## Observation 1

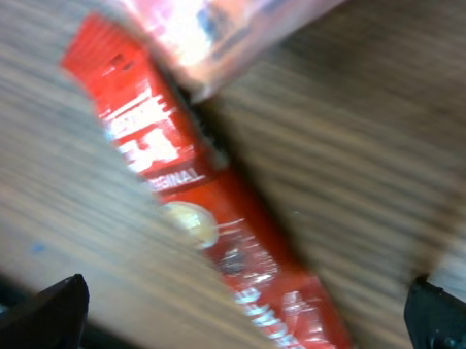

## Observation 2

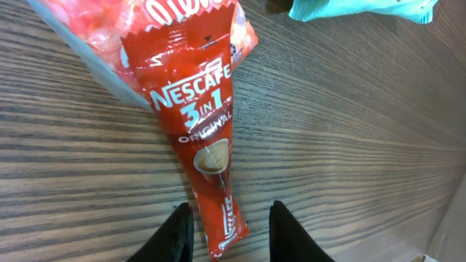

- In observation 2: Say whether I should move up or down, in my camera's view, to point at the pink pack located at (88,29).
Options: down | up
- up
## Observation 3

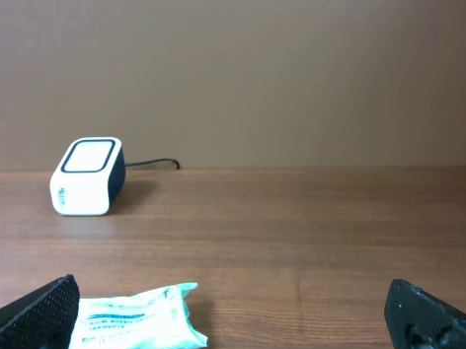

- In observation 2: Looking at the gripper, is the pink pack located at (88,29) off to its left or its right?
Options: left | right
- left
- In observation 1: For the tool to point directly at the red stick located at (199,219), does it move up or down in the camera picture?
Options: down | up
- up
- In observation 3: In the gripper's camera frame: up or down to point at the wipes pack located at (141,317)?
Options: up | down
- down
